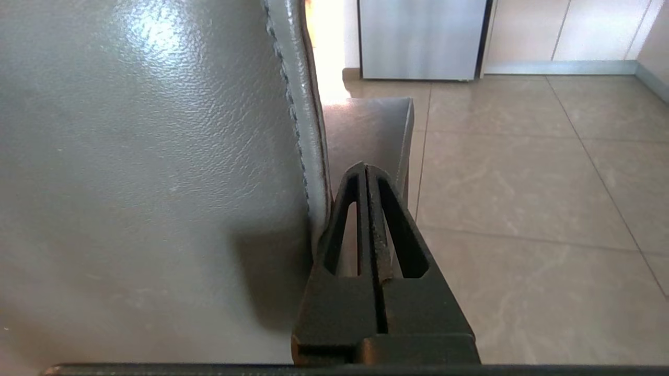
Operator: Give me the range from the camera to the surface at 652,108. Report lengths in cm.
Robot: Approximately 147.3 cm.
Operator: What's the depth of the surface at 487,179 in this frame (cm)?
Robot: About 119.9 cm.
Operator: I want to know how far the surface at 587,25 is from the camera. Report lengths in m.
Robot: That's 1.591 m.
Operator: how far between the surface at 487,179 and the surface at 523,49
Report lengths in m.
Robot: approx 0.963 m
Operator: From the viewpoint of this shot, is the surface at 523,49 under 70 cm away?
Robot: nope
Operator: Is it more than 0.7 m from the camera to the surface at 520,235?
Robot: yep
